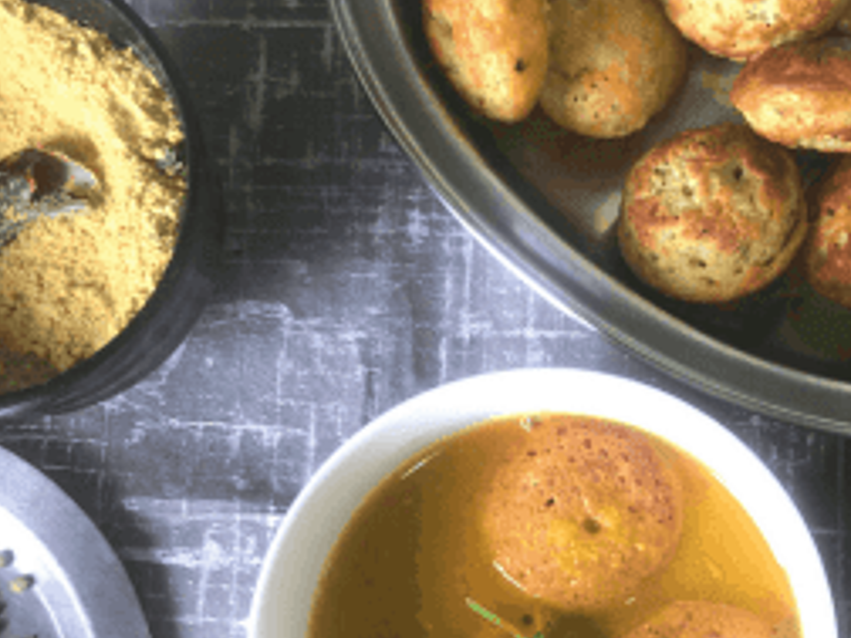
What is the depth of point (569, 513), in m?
0.515
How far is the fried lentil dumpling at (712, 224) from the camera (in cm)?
51.4
